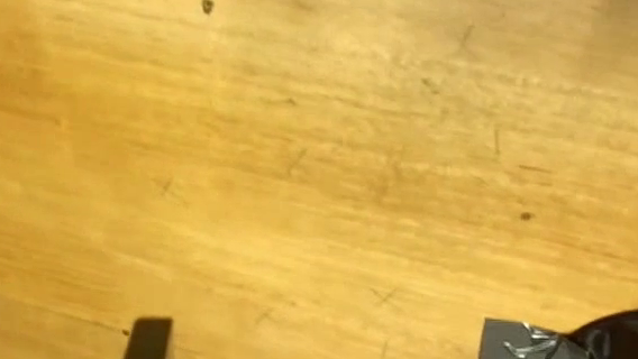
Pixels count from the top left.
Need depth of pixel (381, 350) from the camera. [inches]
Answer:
Estimated at 16.1 inches.
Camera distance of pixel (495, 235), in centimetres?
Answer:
About 33.5 centimetres from the camera.
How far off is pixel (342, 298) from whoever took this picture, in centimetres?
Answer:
Roughly 38.5 centimetres from the viewpoint.
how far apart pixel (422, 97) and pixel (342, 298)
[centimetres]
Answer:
About 12.5 centimetres apart.
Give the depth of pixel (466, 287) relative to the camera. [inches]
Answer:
Depth: 14.2 inches.
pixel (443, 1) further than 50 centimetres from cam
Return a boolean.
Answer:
False
